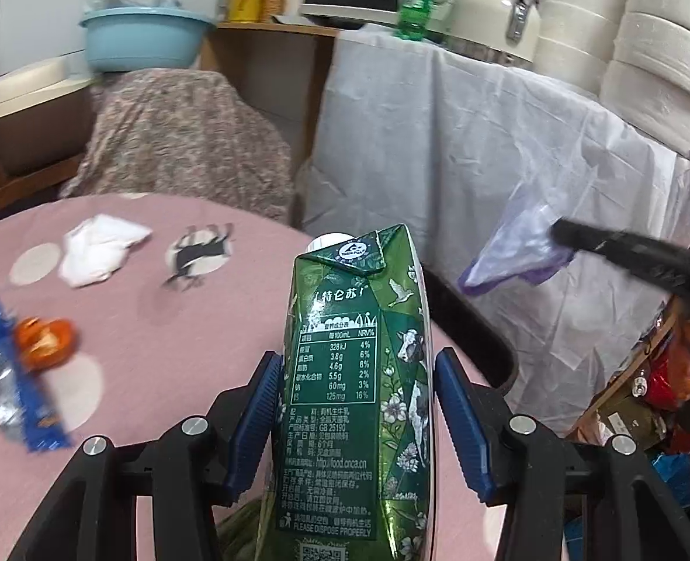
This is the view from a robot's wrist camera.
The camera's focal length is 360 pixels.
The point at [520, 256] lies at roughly 23.8 centimeters from the camera.
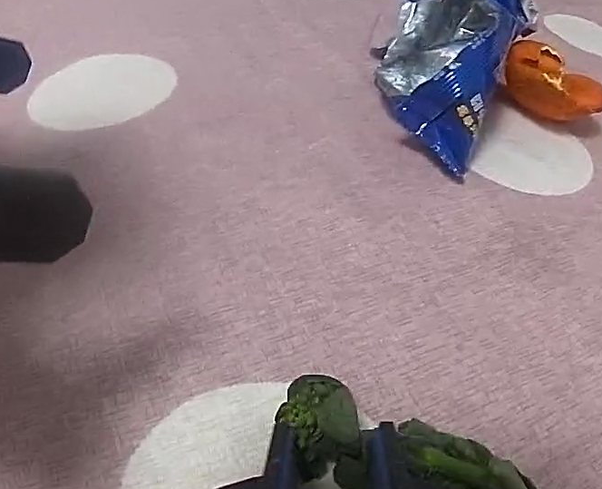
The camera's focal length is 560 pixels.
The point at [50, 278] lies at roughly 16.6 centimeters from the camera.
